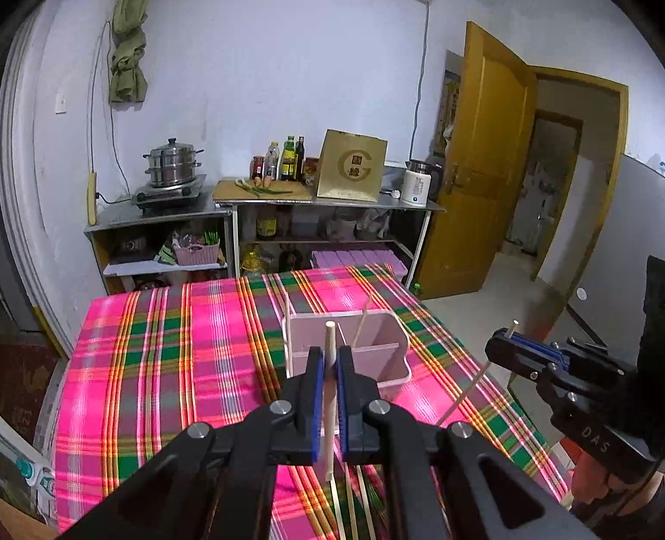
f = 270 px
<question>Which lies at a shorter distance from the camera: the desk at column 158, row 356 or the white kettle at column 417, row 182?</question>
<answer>the desk</answer>
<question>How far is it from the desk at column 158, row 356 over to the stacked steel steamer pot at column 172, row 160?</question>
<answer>~98.1 centimeters</answer>
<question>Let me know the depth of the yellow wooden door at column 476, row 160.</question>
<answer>~138.3 centimeters</answer>
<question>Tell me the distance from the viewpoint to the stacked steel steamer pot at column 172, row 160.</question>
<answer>~98.1 centimeters</answer>
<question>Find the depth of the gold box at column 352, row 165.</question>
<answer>~113.6 centimeters</answer>
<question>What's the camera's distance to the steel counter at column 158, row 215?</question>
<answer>~94.2 centimeters</answer>
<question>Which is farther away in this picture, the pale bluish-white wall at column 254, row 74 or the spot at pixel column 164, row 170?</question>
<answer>the pale bluish-white wall at column 254, row 74</answer>
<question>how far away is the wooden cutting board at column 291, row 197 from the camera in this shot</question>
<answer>~114.5 centimeters</answer>
